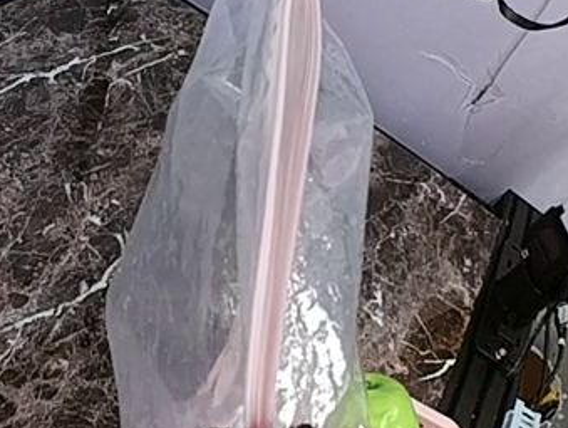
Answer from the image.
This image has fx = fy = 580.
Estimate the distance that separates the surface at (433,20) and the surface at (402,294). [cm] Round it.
Roughly 37 cm

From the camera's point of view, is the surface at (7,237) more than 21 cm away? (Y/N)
Y

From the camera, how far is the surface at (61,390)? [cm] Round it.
Roughly 42 cm

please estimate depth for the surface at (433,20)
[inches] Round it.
Roughly 29 in

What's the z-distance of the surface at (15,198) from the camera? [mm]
Roughly 503 mm

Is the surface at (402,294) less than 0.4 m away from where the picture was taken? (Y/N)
N

